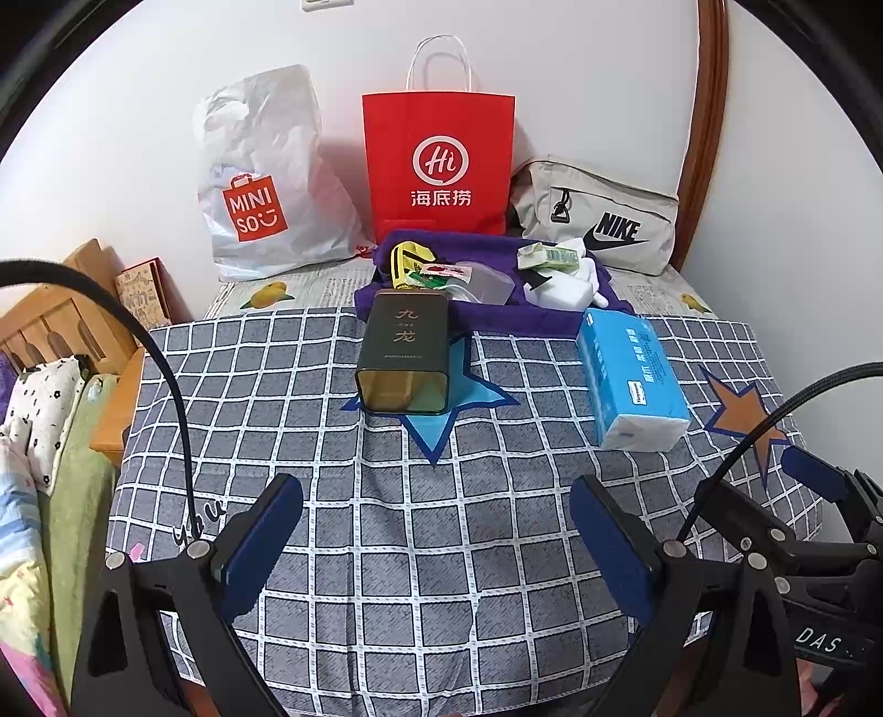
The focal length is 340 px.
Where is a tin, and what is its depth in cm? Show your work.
Pixel: (403, 353)
Edges: (360, 352), (449, 352)
Apparent size = 449 − 360 = 89 px
Actual size ≈ 7.8 cm
Distance from the camera = focal length × actual size ÷ apparent size = 340 × 7.8 ÷ 89 = 29.8 cm
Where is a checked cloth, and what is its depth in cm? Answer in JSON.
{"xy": [441, 551], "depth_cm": 23.6}
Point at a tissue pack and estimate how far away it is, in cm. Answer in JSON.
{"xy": [629, 375], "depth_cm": 28.2}
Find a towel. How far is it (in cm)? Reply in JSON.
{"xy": [552, 320], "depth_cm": 38.2}
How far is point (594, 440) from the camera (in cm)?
30.2
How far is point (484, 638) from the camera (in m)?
0.188
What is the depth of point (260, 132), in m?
0.304
